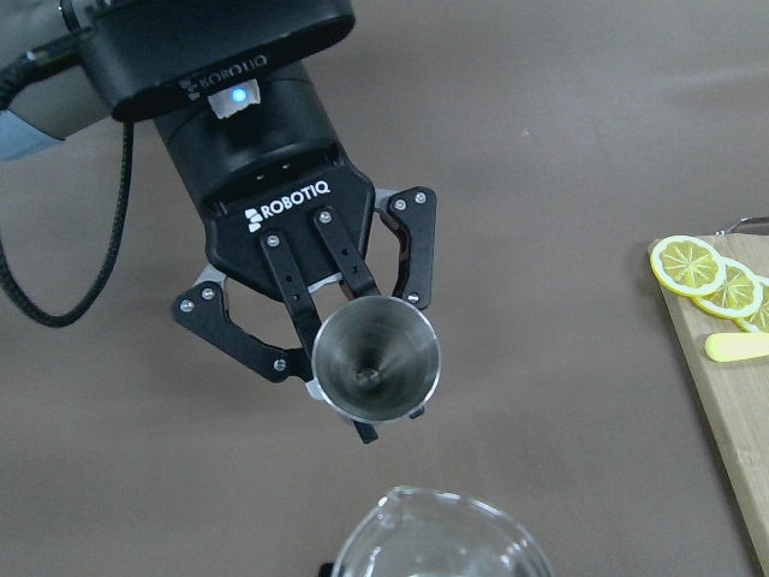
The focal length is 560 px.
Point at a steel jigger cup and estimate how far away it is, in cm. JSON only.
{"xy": [375, 351], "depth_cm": 24.9}
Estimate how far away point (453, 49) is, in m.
0.606
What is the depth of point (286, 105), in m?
0.234
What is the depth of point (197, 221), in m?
0.489
